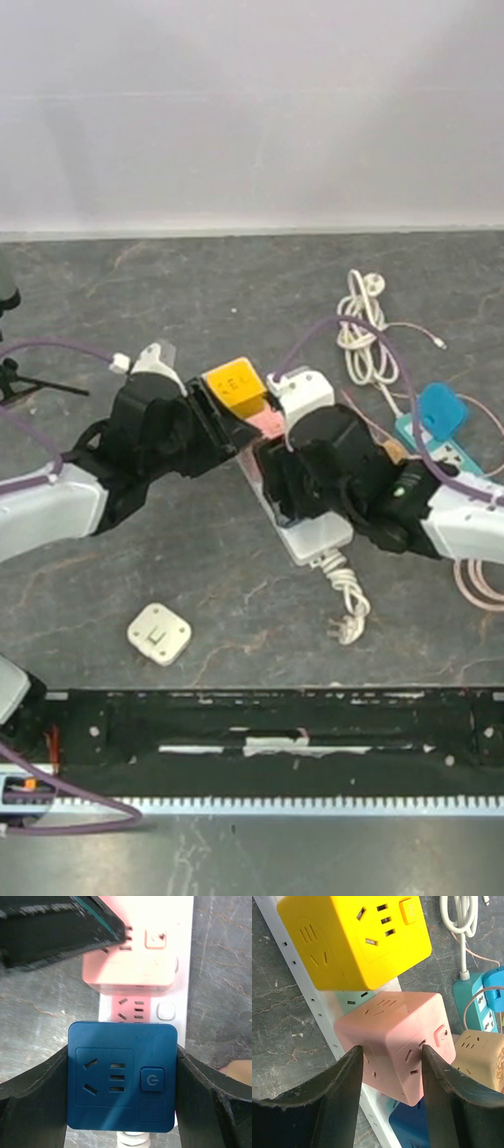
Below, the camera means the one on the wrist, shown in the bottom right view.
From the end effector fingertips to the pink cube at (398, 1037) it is 19 millimeters.
